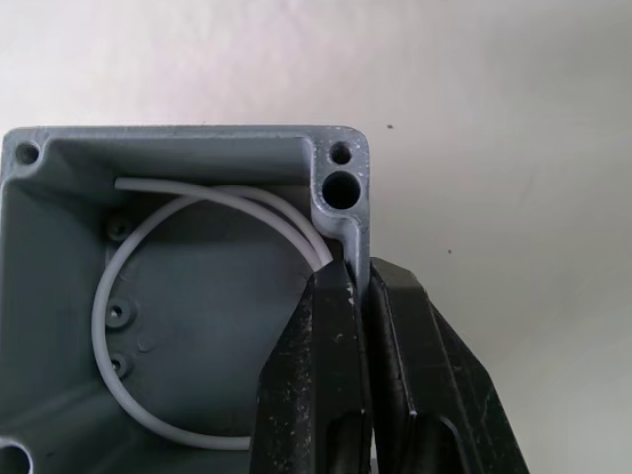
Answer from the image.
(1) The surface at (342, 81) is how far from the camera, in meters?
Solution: 0.135 m
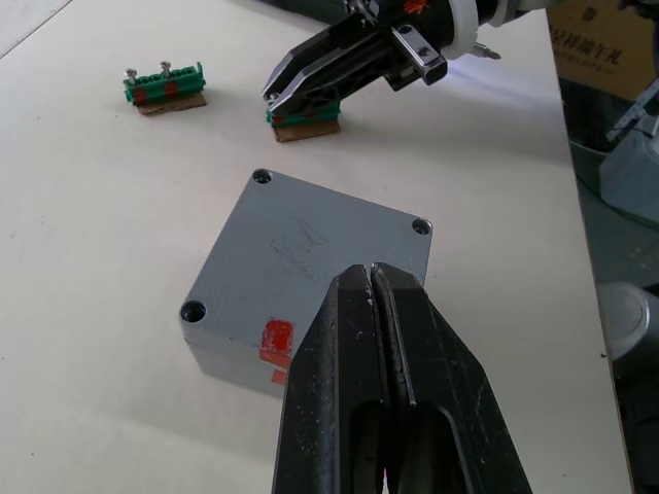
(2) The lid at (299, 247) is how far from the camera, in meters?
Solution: 0.150 m
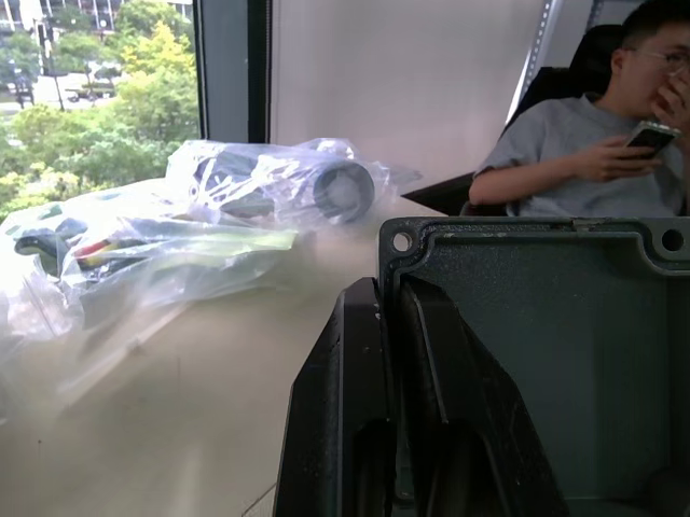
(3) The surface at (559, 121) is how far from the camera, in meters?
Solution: 0.889 m
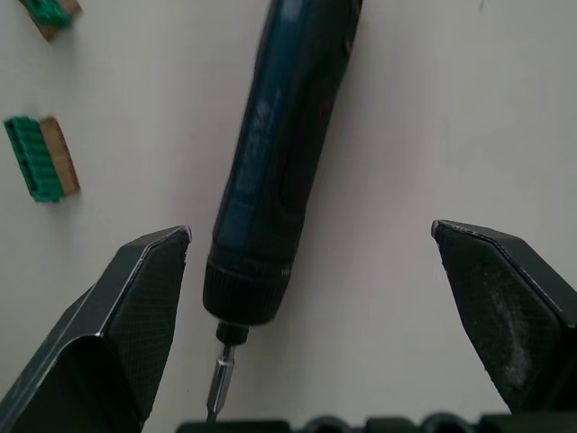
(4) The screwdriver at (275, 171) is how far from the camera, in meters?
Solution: 0.132 m
